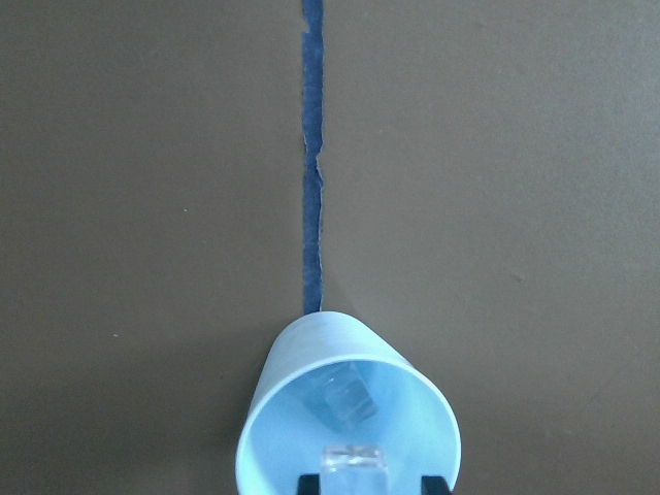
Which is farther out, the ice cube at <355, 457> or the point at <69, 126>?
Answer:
The point at <69, 126>
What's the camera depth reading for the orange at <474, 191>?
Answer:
I can't find the orange in this picture.
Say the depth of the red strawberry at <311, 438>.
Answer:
This photo doesn't show any red strawberry.
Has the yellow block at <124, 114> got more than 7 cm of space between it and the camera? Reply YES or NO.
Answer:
I can't tell, because I don't see any yellow block.
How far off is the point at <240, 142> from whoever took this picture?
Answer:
21.8 cm
